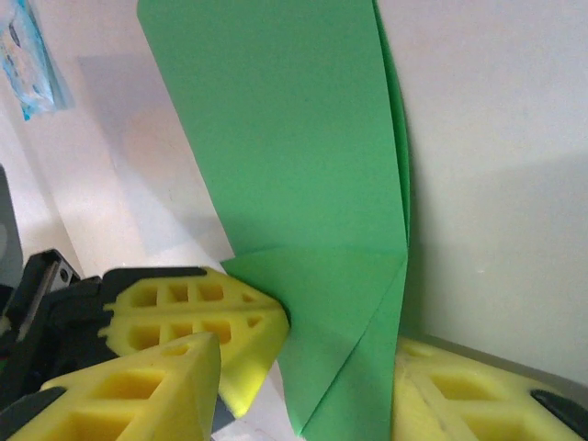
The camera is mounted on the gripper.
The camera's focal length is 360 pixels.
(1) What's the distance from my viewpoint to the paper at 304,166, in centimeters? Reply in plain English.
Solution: From the lens, the paper at 304,166 is about 10.8 cm away.
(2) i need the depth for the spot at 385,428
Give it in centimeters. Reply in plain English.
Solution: In camera coordinates, the spot at 385,428 has a depth of 8.3 cm.
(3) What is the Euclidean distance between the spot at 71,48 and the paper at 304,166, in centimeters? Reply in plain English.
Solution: Measured in 3D, the distance from the spot at 71,48 to the paper at 304,166 is 23.2 cm.
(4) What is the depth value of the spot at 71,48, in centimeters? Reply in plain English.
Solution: Relative to the camera, the spot at 71,48 sits at a depth of 24.6 cm.
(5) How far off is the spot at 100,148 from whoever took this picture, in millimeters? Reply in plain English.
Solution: Along the camera's viewing axis, the spot at 100,148 is 278 mm out.
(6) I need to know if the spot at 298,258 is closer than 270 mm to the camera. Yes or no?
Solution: yes
